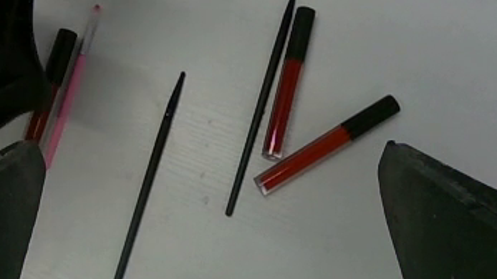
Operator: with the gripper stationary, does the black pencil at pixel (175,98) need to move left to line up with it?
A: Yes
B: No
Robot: B
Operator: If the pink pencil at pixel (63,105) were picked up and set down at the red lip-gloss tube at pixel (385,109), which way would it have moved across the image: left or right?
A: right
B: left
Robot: A
